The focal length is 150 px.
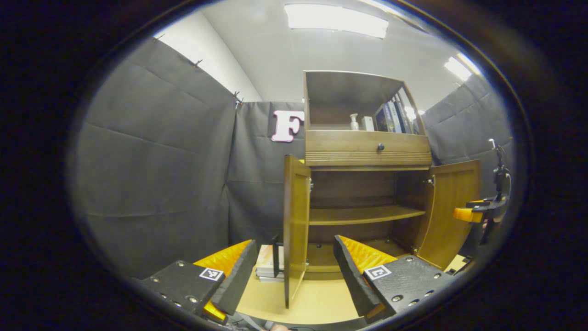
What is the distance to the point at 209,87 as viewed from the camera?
0.836 meters

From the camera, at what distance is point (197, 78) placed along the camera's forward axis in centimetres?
70.4

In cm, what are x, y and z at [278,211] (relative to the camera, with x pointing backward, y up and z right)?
(-98.2, -35.2, -11.6)

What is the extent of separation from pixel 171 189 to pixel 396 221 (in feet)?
4.531

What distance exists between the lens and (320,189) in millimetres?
850

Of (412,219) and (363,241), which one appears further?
(363,241)

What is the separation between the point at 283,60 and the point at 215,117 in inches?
58.49

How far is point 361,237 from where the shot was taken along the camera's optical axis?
0.800m

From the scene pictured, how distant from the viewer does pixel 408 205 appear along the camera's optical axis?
24.98 inches

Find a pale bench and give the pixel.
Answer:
(317, 301)

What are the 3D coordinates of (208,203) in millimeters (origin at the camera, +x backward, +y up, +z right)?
(-796, -265, -553)

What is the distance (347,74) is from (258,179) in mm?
964

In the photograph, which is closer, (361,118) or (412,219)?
(412,219)

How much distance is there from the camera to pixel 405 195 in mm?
681

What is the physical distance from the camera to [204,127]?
0.834 meters

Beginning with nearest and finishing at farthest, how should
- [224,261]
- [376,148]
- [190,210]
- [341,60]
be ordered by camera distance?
[224,261]
[376,148]
[190,210]
[341,60]

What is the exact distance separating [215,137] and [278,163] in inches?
20.52

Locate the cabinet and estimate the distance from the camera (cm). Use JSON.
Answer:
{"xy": [367, 184], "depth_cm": 83.1}

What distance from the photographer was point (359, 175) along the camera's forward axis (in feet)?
2.759
